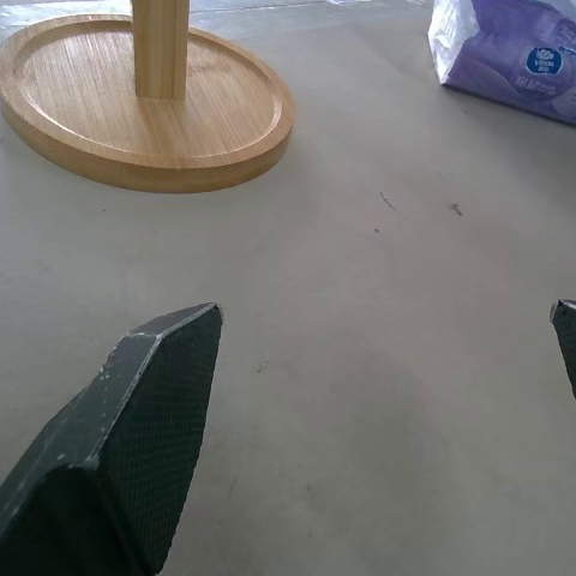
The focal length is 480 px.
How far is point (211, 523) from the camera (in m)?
0.11
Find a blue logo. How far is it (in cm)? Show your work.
Position in the image: (544, 60)
Endpoints: (527, 61), (562, 61)
Apparent span = 562 - 527 = 35 px
Real span ≈ 2.4 cm
Depth = focal length × real span / apparent span = 480 × 2.4 / 35 = 32.9 cm
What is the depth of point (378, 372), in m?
0.15
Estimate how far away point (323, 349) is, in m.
0.15
